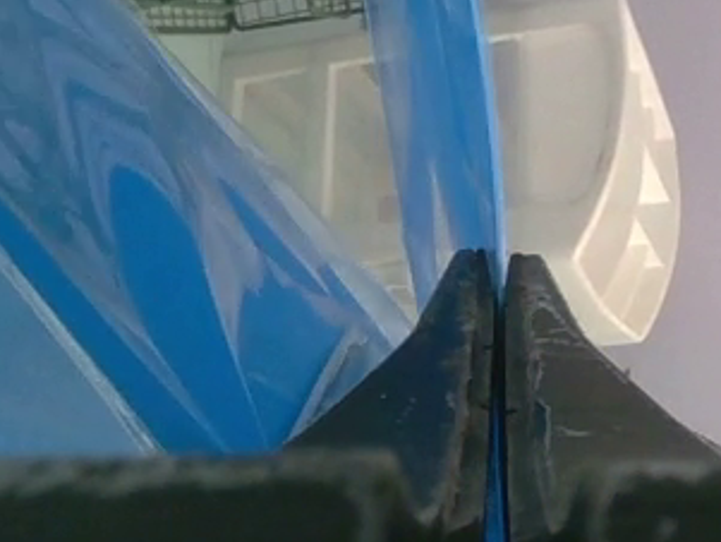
**Tell me the distance from the viewpoint to the point at (x=552, y=27).**
Around 59.5 cm.

**How far back from the lens is the point at (x=688, y=288)?**
I'd estimate 82.4 cm.

**Estimate the distance between the camera and the point at (x=161, y=492).**
3.6 cm from the camera.

**I'm wondering how far the point at (x=161, y=492) is from the point at (x=171, y=37).**
Just about 62.5 cm.

**Ranking the point at (x=171, y=37) and the point at (x=461, y=478) by distance from the camera, which comes out farther?**
The point at (x=171, y=37) lies farther out.

